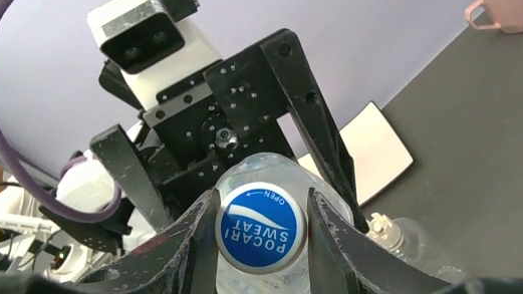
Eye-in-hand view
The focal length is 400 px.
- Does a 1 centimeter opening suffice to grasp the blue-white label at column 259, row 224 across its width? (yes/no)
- No.
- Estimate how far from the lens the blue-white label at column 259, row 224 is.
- About 4.9 inches.
